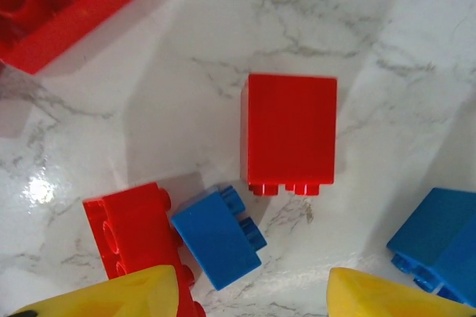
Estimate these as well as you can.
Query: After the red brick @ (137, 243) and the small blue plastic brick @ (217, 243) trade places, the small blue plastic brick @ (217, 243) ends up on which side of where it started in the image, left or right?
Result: left
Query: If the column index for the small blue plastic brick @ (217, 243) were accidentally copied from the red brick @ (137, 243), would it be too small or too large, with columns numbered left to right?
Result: too small
